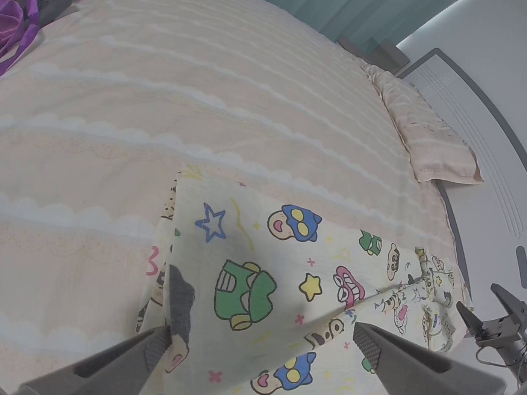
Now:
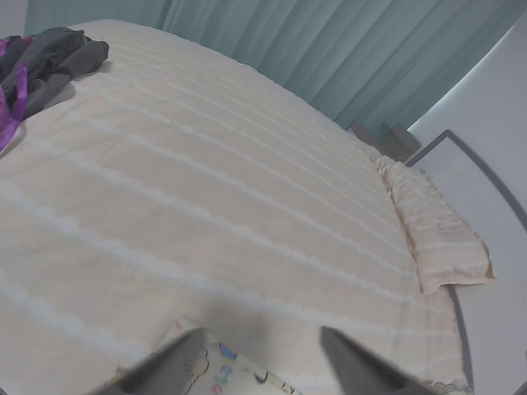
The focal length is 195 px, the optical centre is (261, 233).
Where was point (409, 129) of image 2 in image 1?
[398, 46]
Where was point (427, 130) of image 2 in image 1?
[416, 48]
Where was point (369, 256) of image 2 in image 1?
[368, 132]
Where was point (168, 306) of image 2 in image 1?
[222, 124]
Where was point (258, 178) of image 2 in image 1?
[267, 58]
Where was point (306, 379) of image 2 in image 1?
[339, 199]
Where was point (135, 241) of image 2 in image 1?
[181, 83]
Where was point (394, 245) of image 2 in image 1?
[388, 134]
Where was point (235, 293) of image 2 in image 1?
[272, 124]
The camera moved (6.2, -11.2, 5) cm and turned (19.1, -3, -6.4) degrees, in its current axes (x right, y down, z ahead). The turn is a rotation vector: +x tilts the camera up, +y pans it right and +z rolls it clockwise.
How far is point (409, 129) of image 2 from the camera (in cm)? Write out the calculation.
Match in image 1: (398, 46)
Lens distortion: too large to triangulate
Depth by eye: about 112.0 cm
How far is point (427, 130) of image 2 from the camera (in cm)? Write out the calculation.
Match in image 1: (416, 48)
Lens distortion: too large to triangulate
Depth by eye: about 96.7 cm
